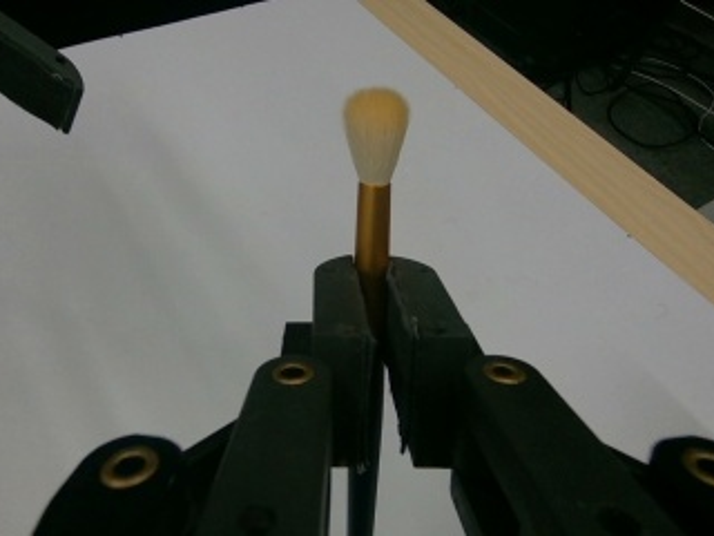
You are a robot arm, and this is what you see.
> Tell me the distance from the viewpoint to the surface at (579, 155).
45.6 centimeters
> how about the surface at (712, 360), is it farther than 70 centimeters from the camera
Write 1 for yes and 0 for no.
0
> Does the gap between the lens and the surface at (242, 284) exceed 72 centimeters? Write 1 for yes and 0 for no.
0
> what's the real distance the surface at (686, 56) to the surface at (489, 36)
78.8 centimeters
